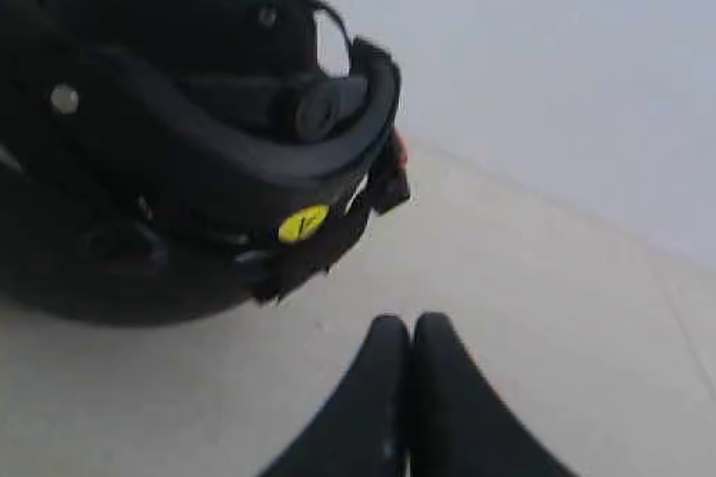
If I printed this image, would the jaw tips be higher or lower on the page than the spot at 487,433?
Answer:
Higher
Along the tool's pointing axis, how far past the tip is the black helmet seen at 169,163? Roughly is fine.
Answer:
15 cm
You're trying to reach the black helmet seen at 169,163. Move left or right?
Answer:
Left
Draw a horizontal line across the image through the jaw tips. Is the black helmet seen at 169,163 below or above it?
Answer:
Above
